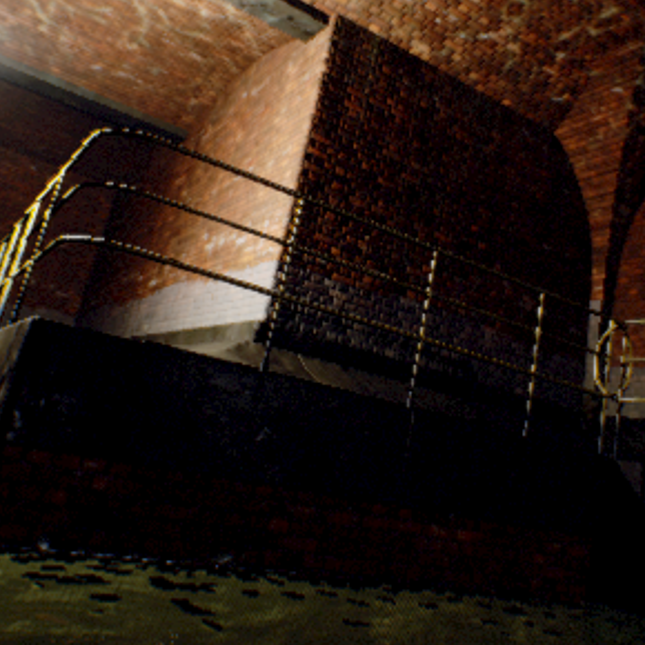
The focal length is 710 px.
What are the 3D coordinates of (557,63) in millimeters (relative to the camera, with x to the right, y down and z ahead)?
(2952, -3275, 8357)

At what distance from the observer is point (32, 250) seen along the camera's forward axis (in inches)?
623

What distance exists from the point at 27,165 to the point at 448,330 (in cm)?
1131

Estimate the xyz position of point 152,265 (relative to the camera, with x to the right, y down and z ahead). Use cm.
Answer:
(-273, -102, 1189)

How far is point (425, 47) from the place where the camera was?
8.37 metres

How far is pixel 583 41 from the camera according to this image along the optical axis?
7907mm

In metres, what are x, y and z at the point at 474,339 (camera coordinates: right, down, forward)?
(1.91, 0.15, 8.76)

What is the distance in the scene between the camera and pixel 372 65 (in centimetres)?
820

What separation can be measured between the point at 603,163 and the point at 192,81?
6.42 meters

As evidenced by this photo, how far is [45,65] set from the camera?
36.7 ft

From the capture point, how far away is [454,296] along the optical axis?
28.3 feet

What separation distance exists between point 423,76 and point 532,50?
138 centimetres

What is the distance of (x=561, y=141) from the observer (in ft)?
31.8

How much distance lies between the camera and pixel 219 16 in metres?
8.99

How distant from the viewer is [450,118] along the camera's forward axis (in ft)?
28.7

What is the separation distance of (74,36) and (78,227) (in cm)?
642

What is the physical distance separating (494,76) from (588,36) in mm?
1301

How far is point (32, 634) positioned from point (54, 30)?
892 cm
